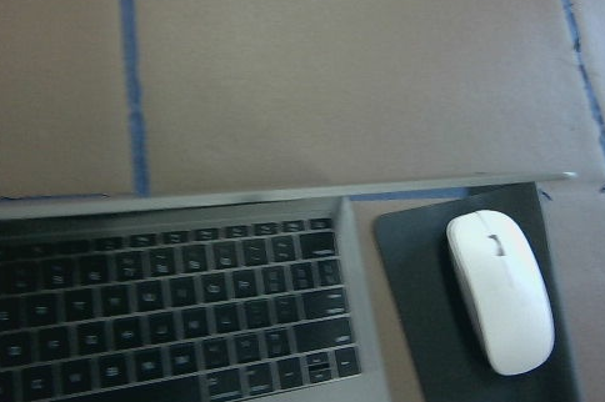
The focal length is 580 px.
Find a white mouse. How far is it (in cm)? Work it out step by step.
Pixel: (501, 282)
Edge pixels: (477, 211), (530, 369)
Span in the image = √((530 - 477)² + (369 - 211)²) = 167 px
Physical span ≈ 11.3 cm
Depth = focal length × physical span / span in the image = 580 × 11.3 / 167 = 39.2 cm
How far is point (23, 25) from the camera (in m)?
0.367
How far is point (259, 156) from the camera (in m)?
0.395
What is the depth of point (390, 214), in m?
0.415
